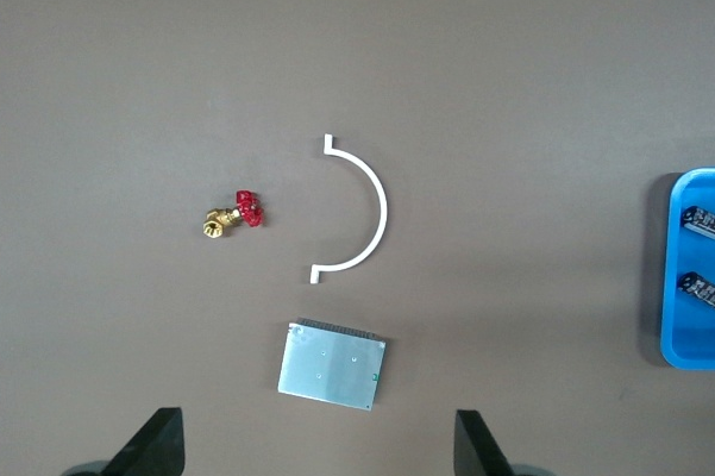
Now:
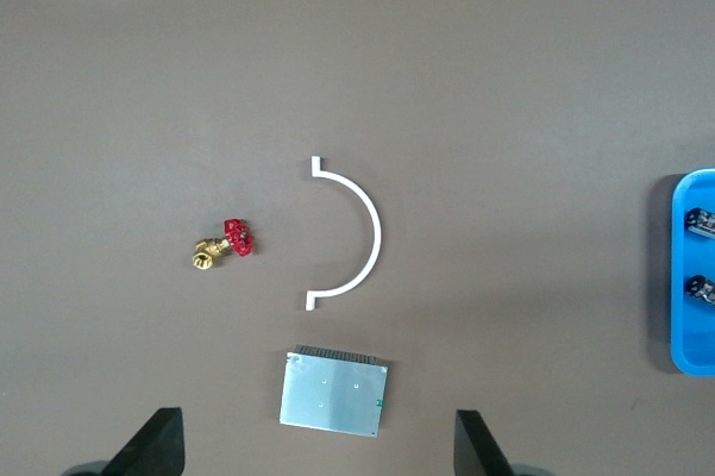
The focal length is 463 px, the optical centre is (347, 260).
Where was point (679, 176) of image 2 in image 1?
[679, 174]
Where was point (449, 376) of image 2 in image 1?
[444, 356]
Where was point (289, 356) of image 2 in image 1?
[291, 326]
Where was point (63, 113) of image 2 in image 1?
[87, 79]
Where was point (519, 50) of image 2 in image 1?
[531, 43]
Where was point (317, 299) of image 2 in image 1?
[321, 273]
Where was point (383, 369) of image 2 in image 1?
[381, 344]
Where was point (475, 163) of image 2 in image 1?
[482, 150]
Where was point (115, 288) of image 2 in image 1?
[126, 252]
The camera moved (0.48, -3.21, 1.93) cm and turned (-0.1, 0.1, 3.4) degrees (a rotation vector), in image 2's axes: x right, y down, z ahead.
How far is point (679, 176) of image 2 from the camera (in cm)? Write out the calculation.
Match in image 1: (679, 174)
Lens distortion: small
Corrected for the turn = (679, 174) rotated by (0.1, -0.1, -3.4) degrees = (672, 154)
Shift in y = 154 − 176 = -22 px
Pixels from centre = 154 − 260 = -106 px
Depth = (focal length × move down − pixels from centre × move ahead) ÷ shift = (463 × (-3.21) − (-106) × 1.93) ÷ (-22) = (-1486.23 − (-204.58)) ÷ (-22) = -1281.65 ÷ (-22) = 58.3 cm
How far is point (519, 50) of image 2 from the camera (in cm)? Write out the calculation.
Match in image 1: (531, 43)
Lens distortion: small
Corrected for the turn = (531, 43) rotated by (0.1, -0.1, -3.4) degrees = (517, 32)
Shift in y = 32 − 50 = -18 px
Pixels from centre = 32 − 260 = -228 px
Depth = (focal length × move down − pixels from centre × move ahead) ÷ shift = (463 × (-3.21) − (-228) × 1.93) ÷ (-18) = (-1486.23 − (-440.04)) ÷ (-18) = -1046.19 ÷ (-18) = 58.1 cm
